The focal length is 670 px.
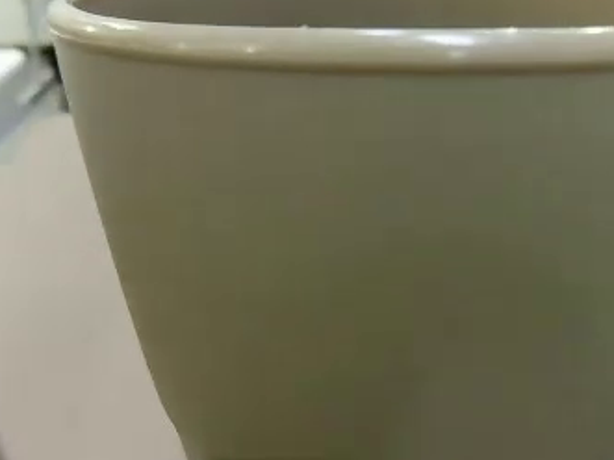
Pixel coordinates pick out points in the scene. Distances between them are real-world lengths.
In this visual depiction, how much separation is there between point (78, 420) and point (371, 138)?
14.69 inches

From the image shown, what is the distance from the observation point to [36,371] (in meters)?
0.407

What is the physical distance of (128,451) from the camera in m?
0.359

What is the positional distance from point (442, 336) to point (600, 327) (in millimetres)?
17

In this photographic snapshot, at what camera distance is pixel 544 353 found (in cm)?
6.4

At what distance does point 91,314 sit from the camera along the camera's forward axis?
18.14 inches

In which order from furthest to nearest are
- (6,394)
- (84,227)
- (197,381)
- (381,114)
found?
(84,227)
(6,394)
(197,381)
(381,114)

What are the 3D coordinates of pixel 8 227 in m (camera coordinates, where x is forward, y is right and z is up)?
(0.552, -0.261, 0.001)

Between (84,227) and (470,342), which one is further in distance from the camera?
(84,227)

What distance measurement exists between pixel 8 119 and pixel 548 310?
126.91 inches

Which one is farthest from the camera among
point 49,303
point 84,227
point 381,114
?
point 84,227

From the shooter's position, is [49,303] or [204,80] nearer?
[204,80]

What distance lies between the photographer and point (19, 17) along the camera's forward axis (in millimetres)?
3337

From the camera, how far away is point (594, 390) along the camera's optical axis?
7.0cm

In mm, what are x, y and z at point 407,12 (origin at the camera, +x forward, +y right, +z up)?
(120, 18, 40)

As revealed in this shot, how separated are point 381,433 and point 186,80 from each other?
42 mm

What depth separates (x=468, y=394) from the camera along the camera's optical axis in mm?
66

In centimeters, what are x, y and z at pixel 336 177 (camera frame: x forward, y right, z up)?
(5.4, 0.2, 0.4)

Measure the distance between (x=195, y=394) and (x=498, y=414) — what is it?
35mm

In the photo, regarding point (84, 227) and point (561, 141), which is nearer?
point (561, 141)

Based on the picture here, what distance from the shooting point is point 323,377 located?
2.64 inches

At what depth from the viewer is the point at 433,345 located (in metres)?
0.063

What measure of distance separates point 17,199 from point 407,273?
607 mm
